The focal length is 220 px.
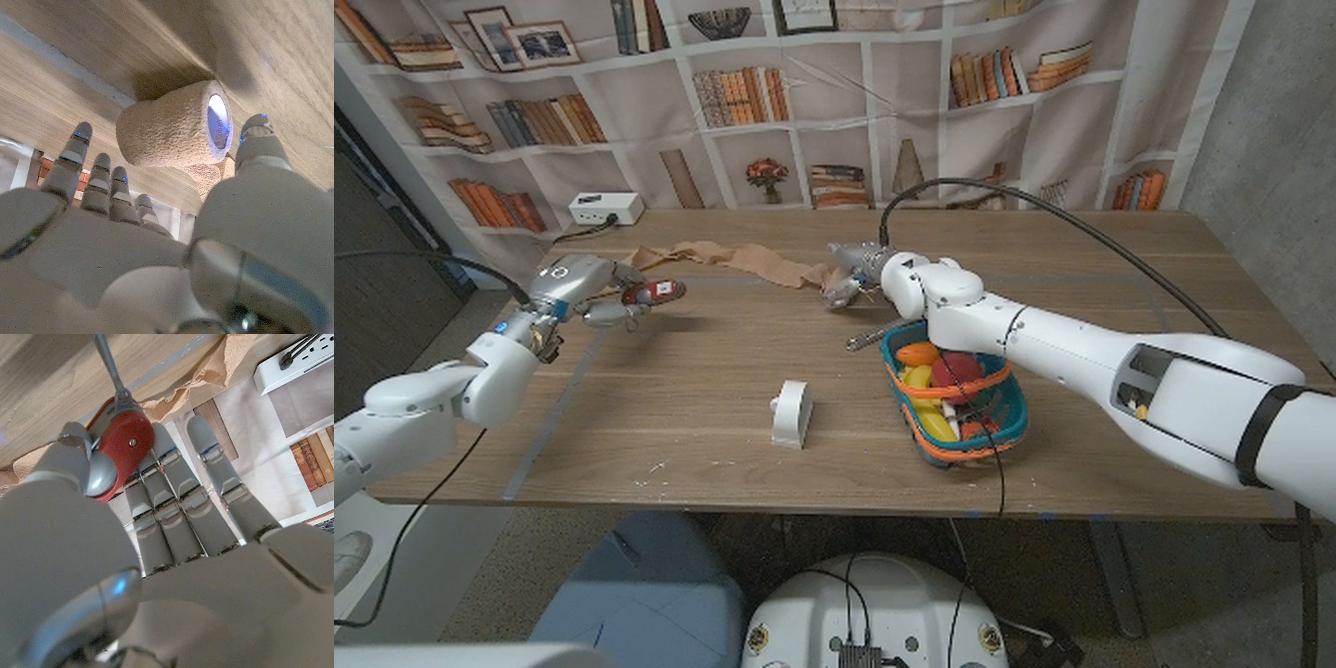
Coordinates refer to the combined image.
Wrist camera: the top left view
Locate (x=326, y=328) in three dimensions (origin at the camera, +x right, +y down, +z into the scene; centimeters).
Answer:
(3.3, 3.1, 4.8)

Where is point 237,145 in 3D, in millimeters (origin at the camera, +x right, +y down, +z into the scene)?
(69, -19, 224)

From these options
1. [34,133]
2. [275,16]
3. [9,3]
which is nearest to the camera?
[275,16]

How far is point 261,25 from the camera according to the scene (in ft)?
0.376

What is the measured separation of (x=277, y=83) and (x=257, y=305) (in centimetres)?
12.9

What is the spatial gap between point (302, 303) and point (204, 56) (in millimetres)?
125

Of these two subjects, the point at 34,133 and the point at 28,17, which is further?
the point at 34,133

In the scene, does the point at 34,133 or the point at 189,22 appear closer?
the point at 189,22

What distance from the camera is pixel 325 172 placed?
233 millimetres

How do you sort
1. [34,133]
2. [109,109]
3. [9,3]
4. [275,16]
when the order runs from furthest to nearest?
[34,133]
[109,109]
[9,3]
[275,16]

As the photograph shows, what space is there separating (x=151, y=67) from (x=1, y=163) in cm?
32.1

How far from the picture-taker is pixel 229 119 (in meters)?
0.164

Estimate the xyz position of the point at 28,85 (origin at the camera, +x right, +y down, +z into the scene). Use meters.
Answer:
(-0.132, -0.072, 0.205)

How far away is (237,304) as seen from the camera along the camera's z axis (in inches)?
2.15

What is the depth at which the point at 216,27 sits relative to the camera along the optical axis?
0.120 m

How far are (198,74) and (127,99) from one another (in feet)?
0.226

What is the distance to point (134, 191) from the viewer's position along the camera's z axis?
0.495m

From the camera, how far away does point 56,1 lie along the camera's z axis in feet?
0.403

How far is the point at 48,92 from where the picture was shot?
0.209 metres

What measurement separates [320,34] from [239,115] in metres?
0.074

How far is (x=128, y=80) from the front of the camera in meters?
0.169

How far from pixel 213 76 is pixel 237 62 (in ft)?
0.057

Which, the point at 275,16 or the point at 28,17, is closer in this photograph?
the point at 275,16
